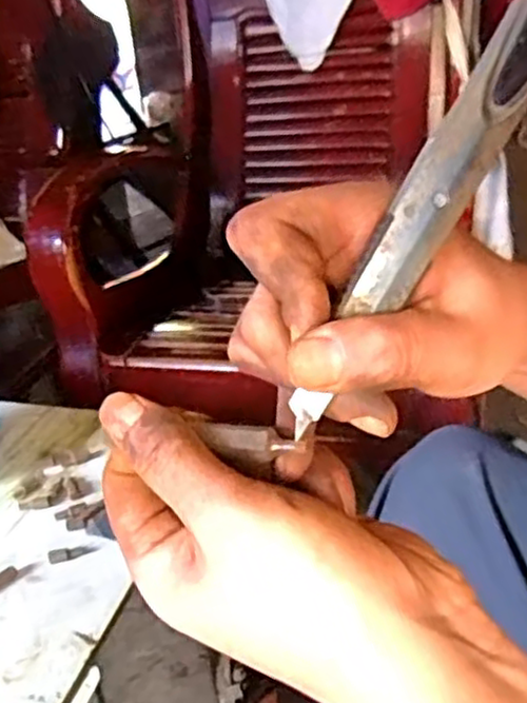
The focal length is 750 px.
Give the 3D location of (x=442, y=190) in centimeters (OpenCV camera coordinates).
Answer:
(5.2, -4.7, 22.1)

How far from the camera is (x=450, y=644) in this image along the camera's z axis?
7.67 inches

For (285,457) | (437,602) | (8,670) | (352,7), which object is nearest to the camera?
(437,602)

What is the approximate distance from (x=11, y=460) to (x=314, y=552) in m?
0.634

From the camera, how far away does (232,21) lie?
5.190ft

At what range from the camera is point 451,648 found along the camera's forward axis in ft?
0.636

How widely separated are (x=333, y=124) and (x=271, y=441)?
1472 millimetres

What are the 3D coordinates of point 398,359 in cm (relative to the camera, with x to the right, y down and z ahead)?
(3.7, 0.2, 20.9)

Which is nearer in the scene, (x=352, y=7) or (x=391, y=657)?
(x=391, y=657)

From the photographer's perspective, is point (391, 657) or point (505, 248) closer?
point (391, 657)

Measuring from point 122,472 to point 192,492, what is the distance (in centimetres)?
5.1

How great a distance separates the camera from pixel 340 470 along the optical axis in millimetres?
245

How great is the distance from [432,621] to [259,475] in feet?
0.212

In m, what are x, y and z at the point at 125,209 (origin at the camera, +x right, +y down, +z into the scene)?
(-0.531, -0.548, 2.880)

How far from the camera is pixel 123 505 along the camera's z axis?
24.5cm

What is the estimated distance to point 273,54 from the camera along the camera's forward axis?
1.601 metres

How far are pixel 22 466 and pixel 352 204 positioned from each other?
24.06 inches

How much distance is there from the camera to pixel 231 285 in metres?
1.522

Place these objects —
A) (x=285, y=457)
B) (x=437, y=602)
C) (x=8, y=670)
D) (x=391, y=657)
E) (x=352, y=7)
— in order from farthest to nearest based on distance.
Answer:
1. (x=352, y=7)
2. (x=8, y=670)
3. (x=285, y=457)
4. (x=437, y=602)
5. (x=391, y=657)

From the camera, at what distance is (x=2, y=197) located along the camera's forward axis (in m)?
1.728

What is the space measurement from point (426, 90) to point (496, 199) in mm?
277

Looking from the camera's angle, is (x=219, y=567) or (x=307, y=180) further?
(x=307, y=180)

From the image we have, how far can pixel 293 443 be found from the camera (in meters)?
0.228
